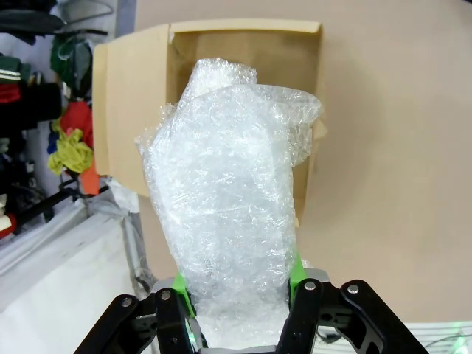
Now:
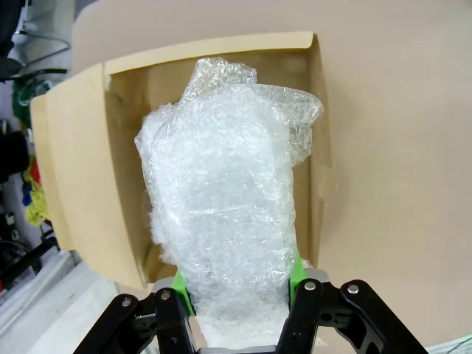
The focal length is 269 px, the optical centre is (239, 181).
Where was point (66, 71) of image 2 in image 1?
[107, 33]
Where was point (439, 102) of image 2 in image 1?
[424, 91]
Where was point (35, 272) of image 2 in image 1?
[46, 220]
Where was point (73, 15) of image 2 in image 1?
out of view
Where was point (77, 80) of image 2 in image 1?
[143, 33]
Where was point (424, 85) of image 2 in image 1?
[411, 75]
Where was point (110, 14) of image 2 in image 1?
out of view
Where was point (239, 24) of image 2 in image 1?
[272, 11]
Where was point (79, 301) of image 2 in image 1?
[87, 249]
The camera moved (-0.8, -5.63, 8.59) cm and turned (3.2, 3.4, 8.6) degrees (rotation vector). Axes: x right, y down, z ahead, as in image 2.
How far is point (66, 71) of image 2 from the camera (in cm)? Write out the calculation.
Match in image 1: (107, 33)
Lens distortion: too large to triangulate
Depth ≈ 119.7 cm
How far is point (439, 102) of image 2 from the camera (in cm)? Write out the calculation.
Match in image 1: (424, 91)
Lens distortion: too large to triangulate
Depth ≈ 23.7 cm
